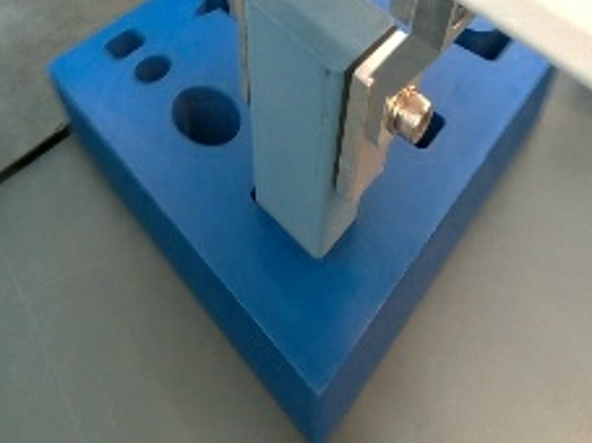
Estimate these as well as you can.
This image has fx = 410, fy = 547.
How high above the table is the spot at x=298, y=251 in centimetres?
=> Roughly 4.6 cm
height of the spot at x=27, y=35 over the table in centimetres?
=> Roughly 4.5 cm
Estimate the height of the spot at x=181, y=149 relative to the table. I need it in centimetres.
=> Roughly 4.9 cm
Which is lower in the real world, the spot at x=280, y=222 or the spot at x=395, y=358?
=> The spot at x=395, y=358
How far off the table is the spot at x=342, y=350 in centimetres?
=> Roughly 4.6 cm
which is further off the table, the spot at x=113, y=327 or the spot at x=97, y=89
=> The spot at x=97, y=89
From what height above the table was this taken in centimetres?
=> Roughly 18.4 cm
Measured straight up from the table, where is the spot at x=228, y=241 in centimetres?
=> Roughly 4.9 cm
